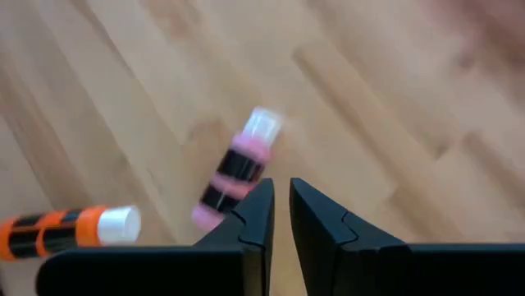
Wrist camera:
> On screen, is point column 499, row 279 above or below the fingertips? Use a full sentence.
In the image, point column 499, row 279 is below the fingertips.
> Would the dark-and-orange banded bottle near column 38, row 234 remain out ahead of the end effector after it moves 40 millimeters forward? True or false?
true
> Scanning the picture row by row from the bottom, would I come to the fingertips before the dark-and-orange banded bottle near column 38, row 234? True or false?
False.
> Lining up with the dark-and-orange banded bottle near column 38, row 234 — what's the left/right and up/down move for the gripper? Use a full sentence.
The in-plane displacement between the gripper axis and the dark-and-orange banded bottle near column 38, row 234 amounts to 173 millimeters left and 73 millimeters down.
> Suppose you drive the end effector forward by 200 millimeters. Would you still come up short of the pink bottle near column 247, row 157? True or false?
false
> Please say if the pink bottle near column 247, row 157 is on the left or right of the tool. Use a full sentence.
Relative to my fingers, the pink bottle near column 247, row 157 is on my left.
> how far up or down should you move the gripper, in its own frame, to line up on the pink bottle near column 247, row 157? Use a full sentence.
In gripper coordinates, the vertical correction needed to align with the pink bottle near column 247, row 157 is 24 millimeters down.
